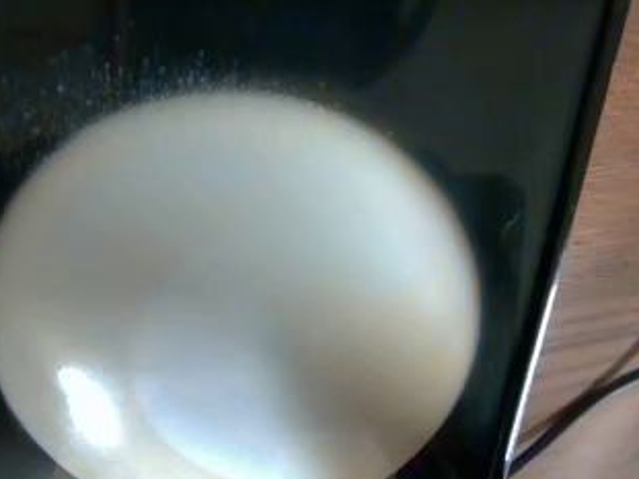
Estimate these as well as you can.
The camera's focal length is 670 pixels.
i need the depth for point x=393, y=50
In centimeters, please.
6.7 cm.
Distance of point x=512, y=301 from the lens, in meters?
0.078 m.
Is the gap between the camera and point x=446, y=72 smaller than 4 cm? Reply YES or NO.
NO.
